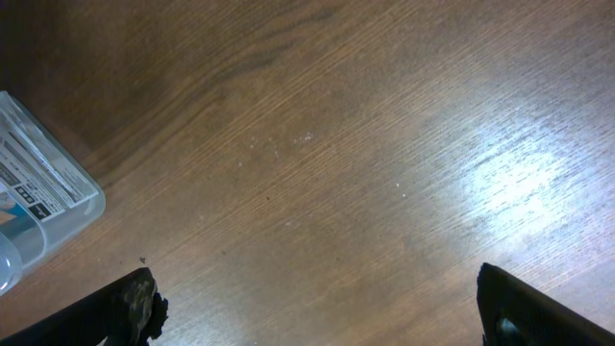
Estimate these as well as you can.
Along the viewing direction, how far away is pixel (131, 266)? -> 10.6 inches.
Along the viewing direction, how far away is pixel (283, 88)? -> 8.9 inches.
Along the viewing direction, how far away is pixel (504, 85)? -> 8.8 inches.
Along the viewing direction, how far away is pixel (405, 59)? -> 8.6 inches.
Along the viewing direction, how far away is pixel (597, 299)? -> 10.6 inches.
